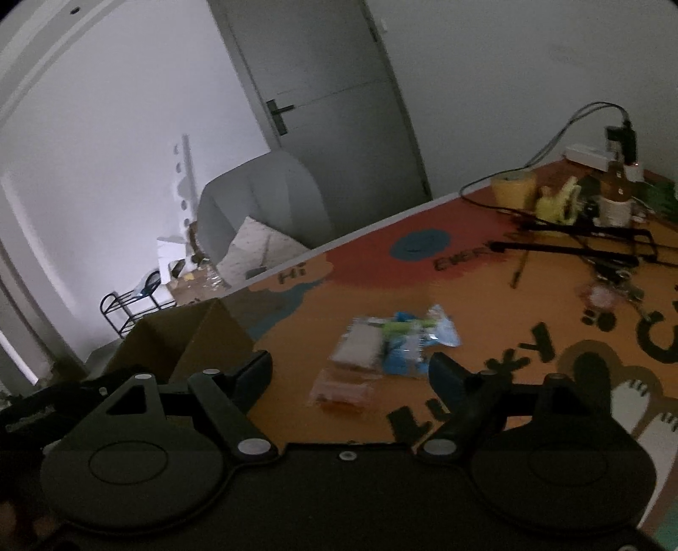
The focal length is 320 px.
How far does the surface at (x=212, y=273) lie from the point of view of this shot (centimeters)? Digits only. 172.5
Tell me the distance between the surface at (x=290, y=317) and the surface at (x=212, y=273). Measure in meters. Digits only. 1.476
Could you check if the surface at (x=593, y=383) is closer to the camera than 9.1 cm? no
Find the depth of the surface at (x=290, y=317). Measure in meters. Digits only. 0.433
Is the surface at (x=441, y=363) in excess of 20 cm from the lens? no
